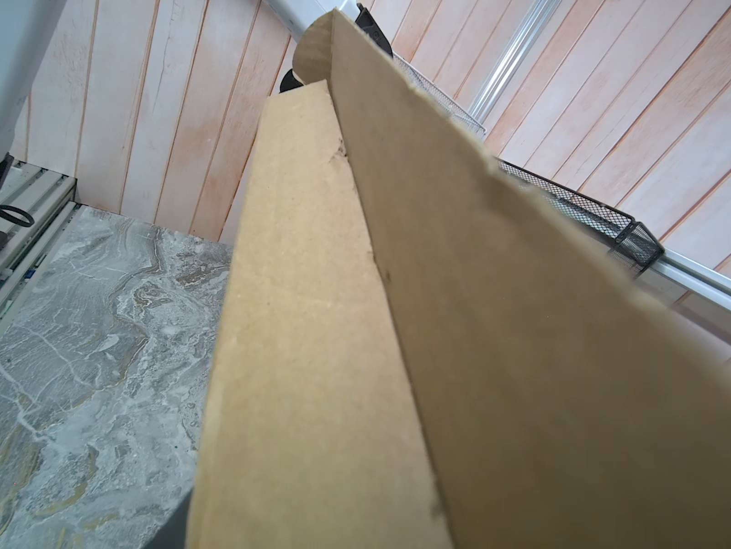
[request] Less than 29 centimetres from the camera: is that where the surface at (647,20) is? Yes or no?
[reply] No
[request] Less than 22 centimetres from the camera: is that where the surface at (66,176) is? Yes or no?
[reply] No
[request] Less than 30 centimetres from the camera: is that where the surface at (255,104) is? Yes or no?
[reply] No
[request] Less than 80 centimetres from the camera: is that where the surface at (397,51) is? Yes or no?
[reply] Yes
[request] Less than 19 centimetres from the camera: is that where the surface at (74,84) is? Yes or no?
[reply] No
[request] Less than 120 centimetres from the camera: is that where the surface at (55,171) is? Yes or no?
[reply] Yes
